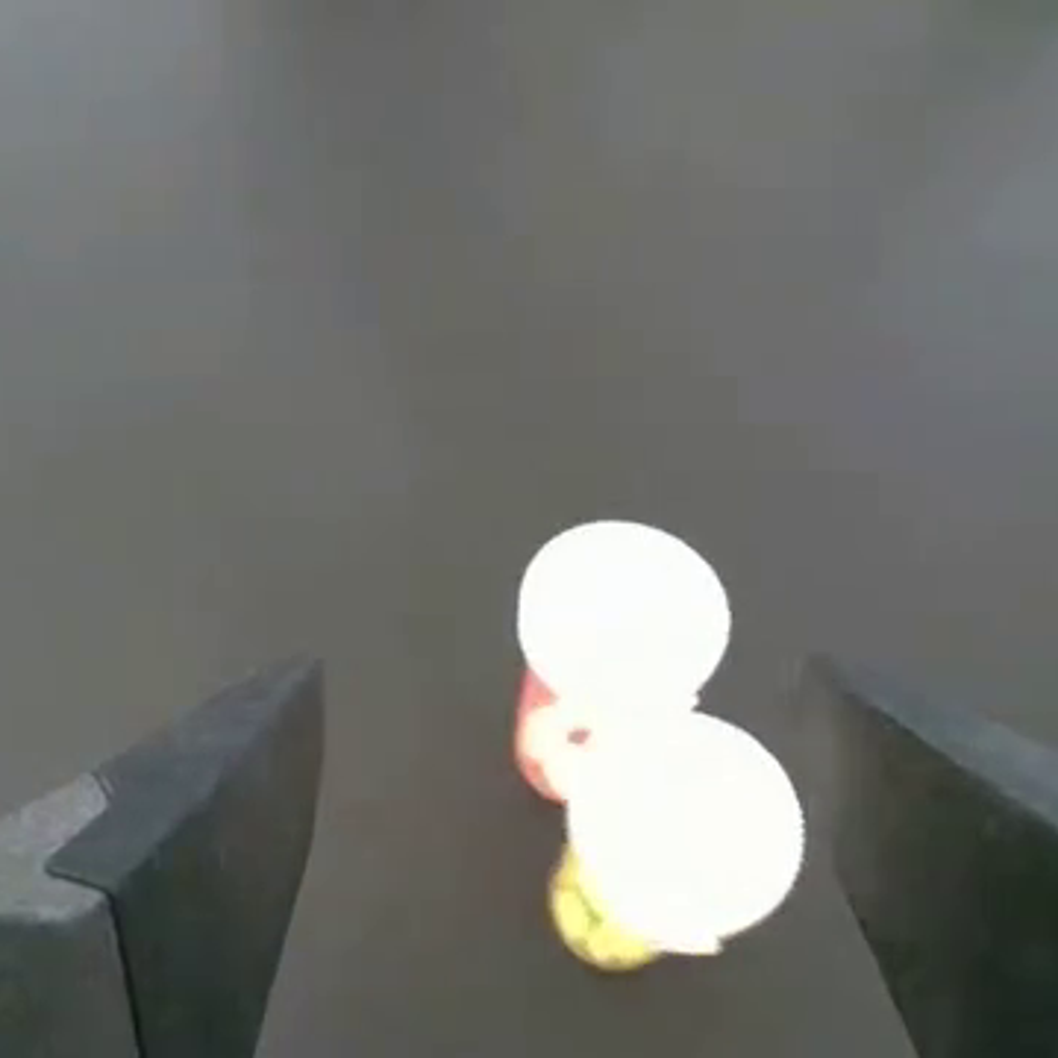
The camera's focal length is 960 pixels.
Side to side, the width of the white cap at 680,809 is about 29mm.
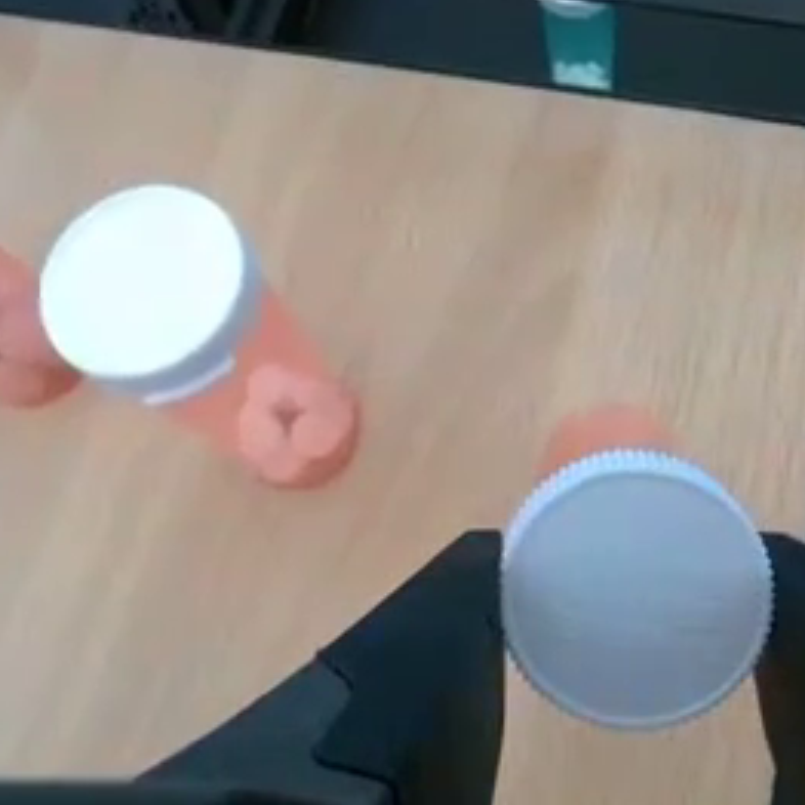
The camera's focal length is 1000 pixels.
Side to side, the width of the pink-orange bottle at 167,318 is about 22mm.
